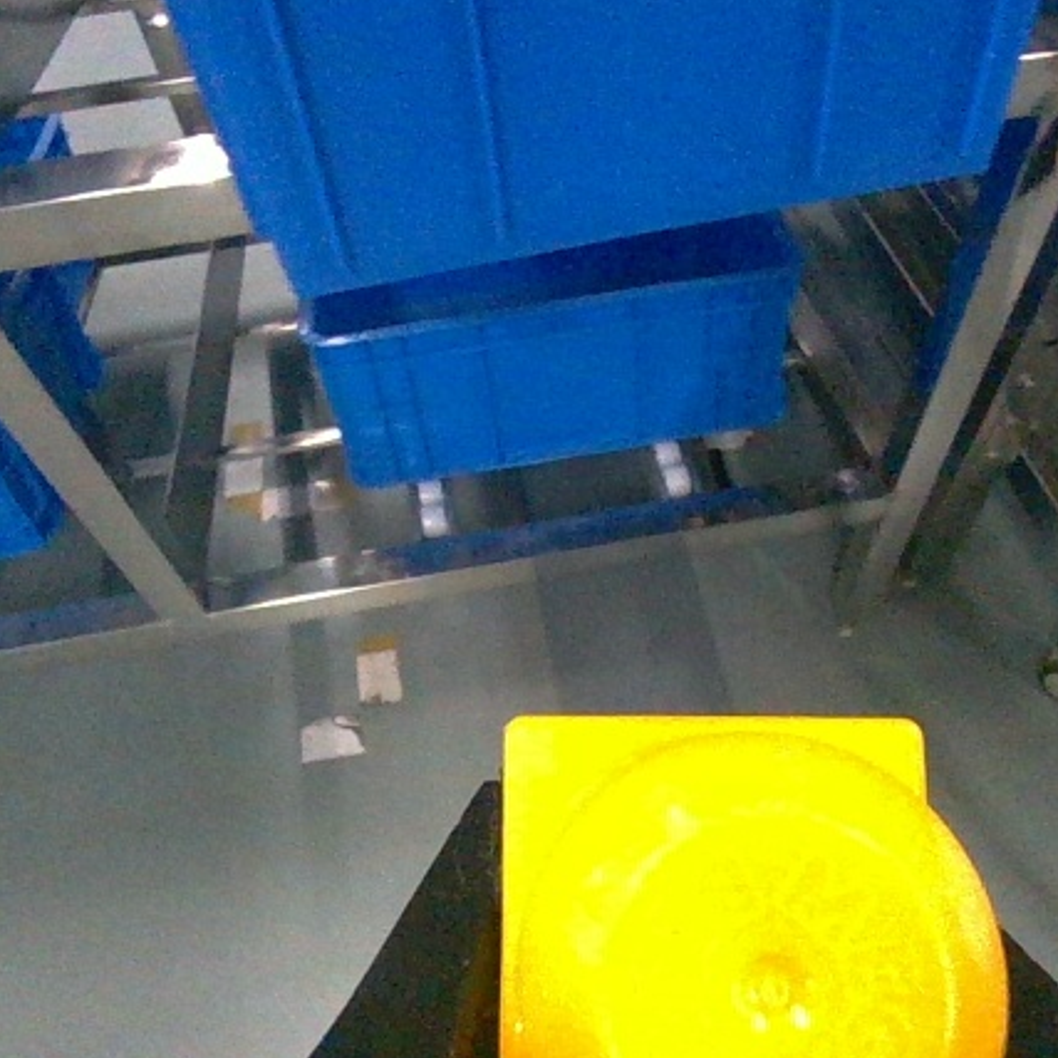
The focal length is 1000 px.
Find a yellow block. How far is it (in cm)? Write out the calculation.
Pixel: (754, 955)
Edge pixels: (504, 945), (999, 945)
Apparent size = 999 - 504 = 495 px
True size ≈ 3.4 cm
Depth = focal length · true size / apparent size = 1000 · 3.4 / 495 = 6.9 cm
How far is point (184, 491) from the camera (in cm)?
93.3
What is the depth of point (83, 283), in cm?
122.3
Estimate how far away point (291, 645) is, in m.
1.179
